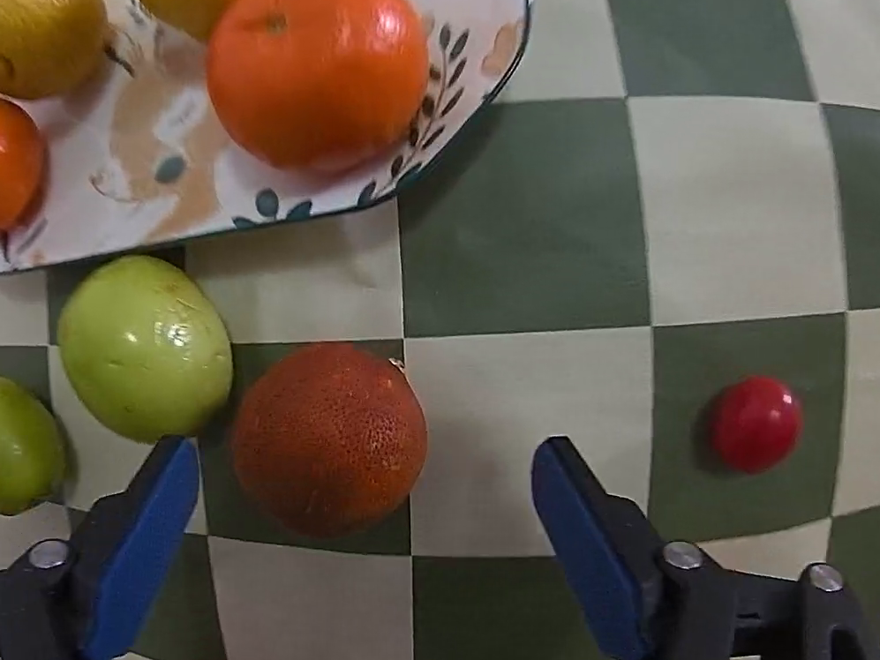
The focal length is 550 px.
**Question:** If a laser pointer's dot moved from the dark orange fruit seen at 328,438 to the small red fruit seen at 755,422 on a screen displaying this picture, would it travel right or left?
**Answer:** right

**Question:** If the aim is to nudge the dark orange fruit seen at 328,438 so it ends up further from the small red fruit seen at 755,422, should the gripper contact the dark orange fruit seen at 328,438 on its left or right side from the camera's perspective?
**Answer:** right

